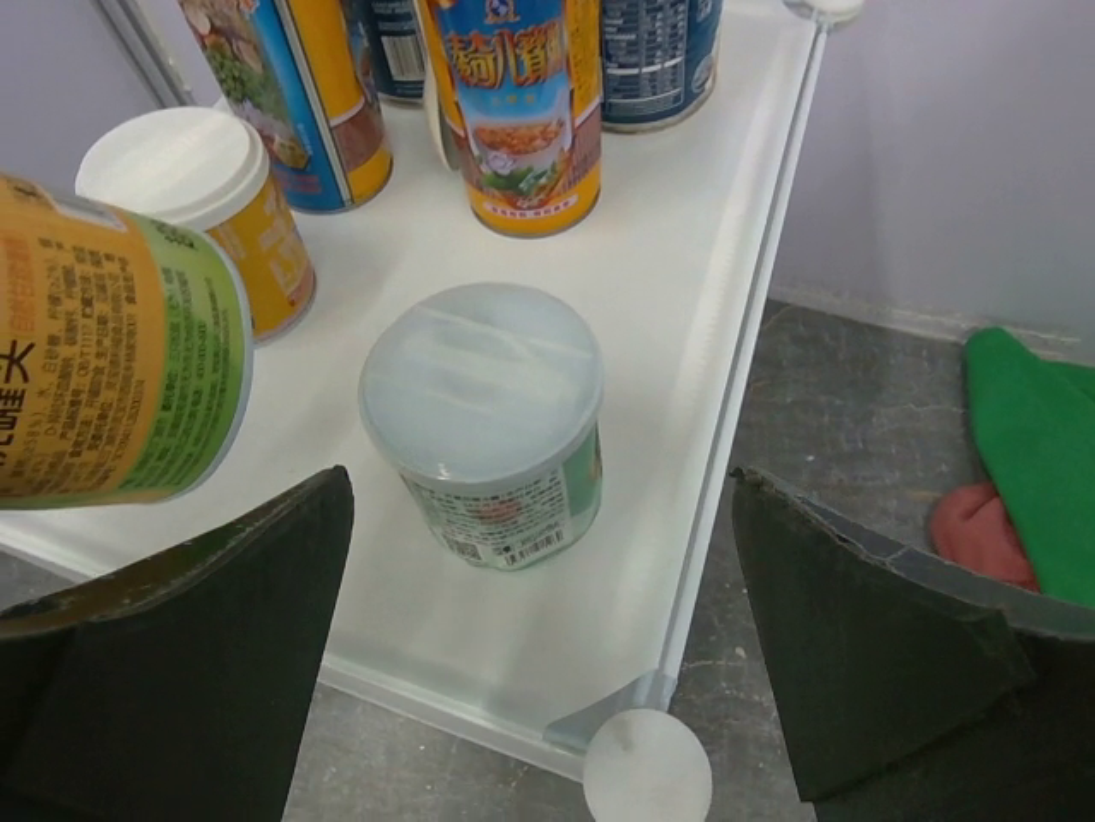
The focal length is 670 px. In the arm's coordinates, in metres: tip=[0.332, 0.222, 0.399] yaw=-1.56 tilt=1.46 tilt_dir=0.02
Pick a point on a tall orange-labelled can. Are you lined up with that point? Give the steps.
Tall orange-labelled can: at (514, 103)
Going straight down, the gripper lands at: (558, 597)
Error right in the picture ≈ -0.010 m
Error up in the picture ≈ 0.163 m
Picture right, in the arm's axes = (cos(yaw), sin(yaw)) = (cos(-1.56), sin(-1.56)) = (0.011, -1.000)
Picture up, in the arm's axes = (-sin(yaw), cos(yaw)) = (1.000, 0.011)
Move = error right * picture right + error up * picture up = -0.010 * (0.011, -1.000) + 0.163 * (1.000, 0.011) = (0.163, 0.012) m
Target = tip + move = (0.332, 0.222) + (0.163, 0.012) = (0.495, 0.234) m
Length of the move = sqrt(0.163^2 + 0.012^2) = 0.163 m
Lined up (within 0.02 m)? 0.163 >= 0.02, so no
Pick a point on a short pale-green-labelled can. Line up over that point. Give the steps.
Short pale-green-labelled can: at (483, 420)
Going straight down, the gripper lands at: (558, 597)
Error right in the picture ≈ -0.015 m
Error up in the picture ≈ 0.026 m
Picture right, in the arm's axes = (cos(yaw), sin(yaw)) = (cos(-1.56), sin(-1.56)) = (0.011, -1.000)
Picture up, in the arm's axes = (-sin(yaw), cos(yaw)) = (1.000, 0.011)
Move = error right * picture right + error up * picture up = -0.015 * (0.011, -1.000) + 0.026 * (1.000, 0.011) = (0.026, 0.015) m
Target = tip + move = (0.332, 0.222) + (0.026, 0.015) = (0.358, 0.237) m
Length of the move = sqrt(0.026^2 + 0.015^2) = 0.030 m
Lined up to begin with (within 0.02 m)? 0.030 >= 0.02, so no
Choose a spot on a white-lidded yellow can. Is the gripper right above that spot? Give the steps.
White-lidded yellow can: at (189, 189)
Going straight down, the gripper lands at: (558, 597)
Error right in the picture ≈ -0.121 m
Error up in the picture ≈ 0.120 m
Picture right, in the arm's axes = (cos(yaw), sin(yaw)) = (cos(-1.56), sin(-1.56)) = (0.011, -1.000)
Picture up, in the arm's axes = (-sin(yaw), cos(yaw)) = (1.000, 0.011)
Move = error right * picture right + error up * picture up = -0.121 * (0.011, -1.000) + 0.120 * (1.000, 0.011) = (0.119, 0.122) m
Target = tip + move = (0.332, 0.222) + (0.119, 0.122) = (0.451, 0.344) m
Length of the move = sqrt(0.119^2 + 0.122^2) = 0.170 m
Lined up (within 0.02 m)? 0.170 >= 0.02, so no
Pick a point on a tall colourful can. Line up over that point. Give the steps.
Tall colourful can: at (283, 86)
Going straight down, the gripper lands at: (558, 597)
Error right in the picture ≈ -0.103 m
Error up in the picture ≈ 0.184 m
Picture right, in the arm's axes = (cos(yaw), sin(yaw)) = (cos(-1.56), sin(-1.56)) = (0.011, -1.000)
Picture up, in the arm's axes = (-sin(yaw), cos(yaw)) = (1.000, 0.011)
Move = error right * picture right + error up * picture up = -0.103 * (0.011, -1.000) + 0.184 * (1.000, 0.011) = (0.183, 0.105) m
Target = tip + move = (0.332, 0.222) + (0.183, 0.105) = (0.515, 0.327) m
Length of the move = sqrt(0.183^2 + 0.105^2) = 0.211 m
Lined up to begin with (within 0.02 m)? 0.211 >= 0.02, so no
